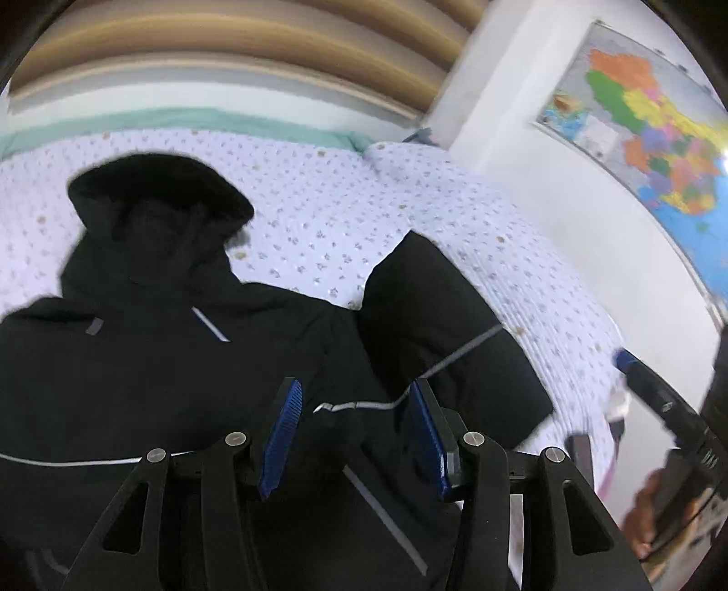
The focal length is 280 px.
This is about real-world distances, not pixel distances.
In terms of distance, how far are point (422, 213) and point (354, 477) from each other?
585 millimetres

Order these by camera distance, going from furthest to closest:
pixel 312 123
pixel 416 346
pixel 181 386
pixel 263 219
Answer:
pixel 312 123, pixel 263 219, pixel 416 346, pixel 181 386

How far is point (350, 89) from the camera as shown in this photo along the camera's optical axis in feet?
2.070

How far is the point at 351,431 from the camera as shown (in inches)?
9.08

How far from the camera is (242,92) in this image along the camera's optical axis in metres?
0.519

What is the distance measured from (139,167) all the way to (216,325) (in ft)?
0.760

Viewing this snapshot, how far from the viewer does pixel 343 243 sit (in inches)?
18.32

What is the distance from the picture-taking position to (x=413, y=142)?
0.804 metres

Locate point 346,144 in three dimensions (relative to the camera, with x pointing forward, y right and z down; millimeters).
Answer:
(727, -39, -488)

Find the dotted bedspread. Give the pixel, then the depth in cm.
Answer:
[346, 217], 51.8 cm

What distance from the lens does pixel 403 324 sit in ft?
0.873

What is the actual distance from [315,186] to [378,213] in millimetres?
146

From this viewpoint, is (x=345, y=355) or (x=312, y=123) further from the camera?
(x=312, y=123)

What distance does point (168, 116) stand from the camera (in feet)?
1.438

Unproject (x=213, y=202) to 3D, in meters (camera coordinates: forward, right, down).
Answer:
(0.313, -0.191, -0.140)

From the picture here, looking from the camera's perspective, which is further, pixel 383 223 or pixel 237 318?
pixel 383 223

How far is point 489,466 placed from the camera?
0.208 feet

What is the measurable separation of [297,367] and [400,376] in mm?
97
